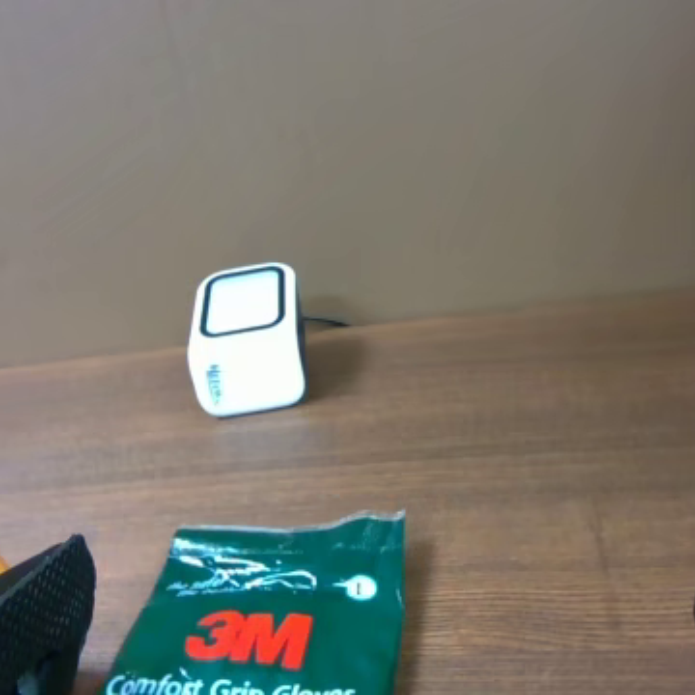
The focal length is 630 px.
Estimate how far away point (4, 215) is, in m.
0.616
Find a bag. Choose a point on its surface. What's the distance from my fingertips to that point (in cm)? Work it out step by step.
Where the fingertips would meet: at (394, 575), depth: about 9.5 cm
Bag: at (275, 611), depth: about 30.6 cm
Ahead = object depth - fingertip depth = 30.6 - 9.5 = 21.1 cm
Right of the fingertips: about -5.9 cm
Down from the fingertips: about 9.6 cm
Distance = sqrt(ahead^2 + right^2 + down^2) = sqrt(21.1^2 + (-5.9)^2 + 9.6^2) = 23.9 cm
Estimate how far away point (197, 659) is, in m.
0.282
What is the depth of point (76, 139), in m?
0.577
